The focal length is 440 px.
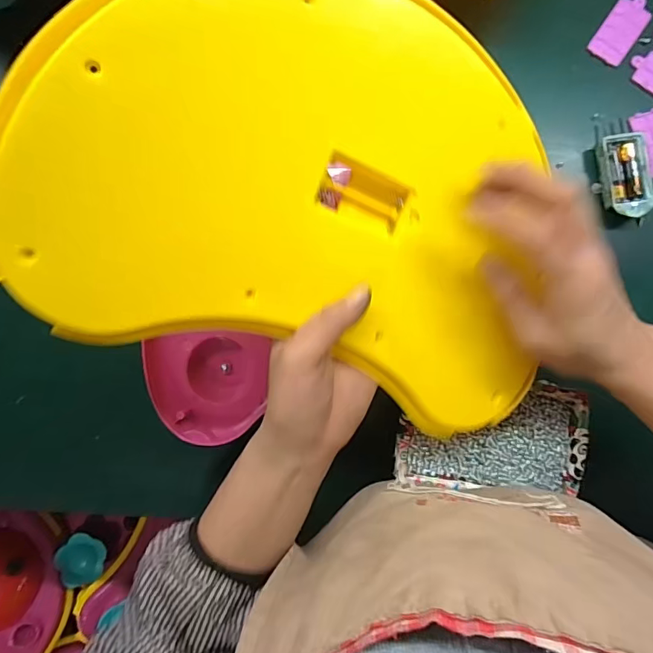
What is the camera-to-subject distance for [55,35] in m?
0.184

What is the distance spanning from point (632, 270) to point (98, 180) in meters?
0.438

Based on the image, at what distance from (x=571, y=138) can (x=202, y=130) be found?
349 millimetres

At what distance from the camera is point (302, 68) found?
230mm

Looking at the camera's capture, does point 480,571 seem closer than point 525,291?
Yes

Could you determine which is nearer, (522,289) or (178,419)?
(522,289)

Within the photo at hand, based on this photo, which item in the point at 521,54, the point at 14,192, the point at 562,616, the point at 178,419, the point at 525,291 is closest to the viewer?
the point at 562,616

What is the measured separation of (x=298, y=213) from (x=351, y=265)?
45mm

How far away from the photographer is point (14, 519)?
74.4 centimetres

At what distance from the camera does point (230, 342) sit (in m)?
0.382

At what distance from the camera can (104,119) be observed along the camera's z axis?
0.206 m

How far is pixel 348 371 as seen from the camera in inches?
11.36

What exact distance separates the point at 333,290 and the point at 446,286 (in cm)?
7.5

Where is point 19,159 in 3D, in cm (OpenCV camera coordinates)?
(-13.6, -7.4, 19.5)

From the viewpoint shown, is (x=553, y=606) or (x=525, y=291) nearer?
(x=553, y=606)

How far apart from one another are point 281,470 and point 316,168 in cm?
18.7

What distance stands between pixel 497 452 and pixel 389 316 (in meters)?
0.170

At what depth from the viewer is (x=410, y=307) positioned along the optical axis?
0.931ft

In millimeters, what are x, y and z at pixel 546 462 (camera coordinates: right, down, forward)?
(180, 110, 357)

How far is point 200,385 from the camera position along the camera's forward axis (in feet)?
1.273

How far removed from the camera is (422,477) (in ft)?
1.183

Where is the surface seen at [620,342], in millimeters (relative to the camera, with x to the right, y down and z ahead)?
(183, 10, 266)

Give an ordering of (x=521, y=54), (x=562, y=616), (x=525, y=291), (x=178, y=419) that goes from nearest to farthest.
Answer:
1. (x=562, y=616)
2. (x=525, y=291)
3. (x=178, y=419)
4. (x=521, y=54)
